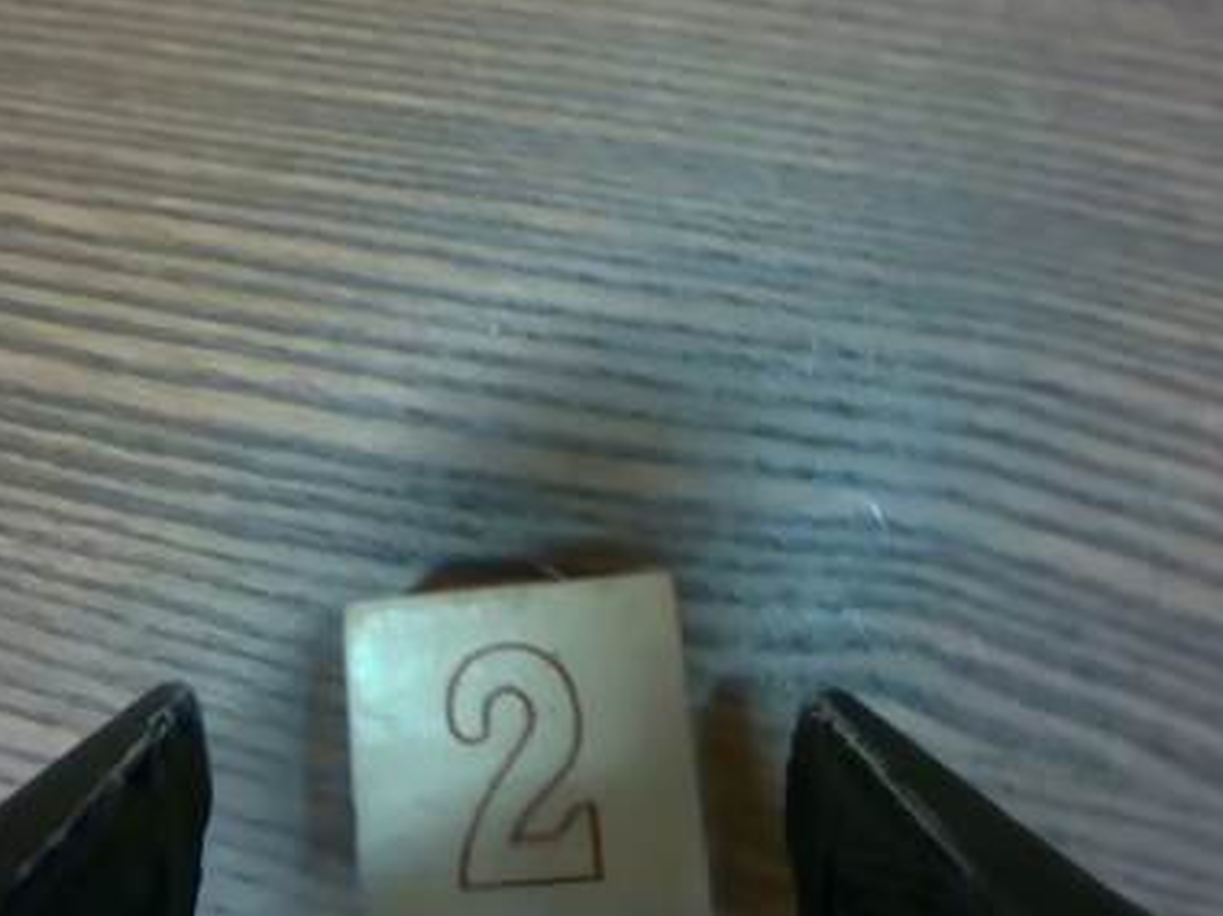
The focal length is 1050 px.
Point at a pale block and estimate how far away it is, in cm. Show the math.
Position in the image: (525, 749)
Opposite edges: (355, 781), (694, 750)
Size in pixels = sqrt((694 - 355)^2 + (781 - 750)^2) = 340 px
True size: about 3.0 cm
Depth = focal length * true size / size in pixels = 1050 * 3.0 / 340 = 9.3 cm
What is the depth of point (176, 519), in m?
0.130
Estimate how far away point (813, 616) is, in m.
0.120
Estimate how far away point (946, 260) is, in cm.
12.7
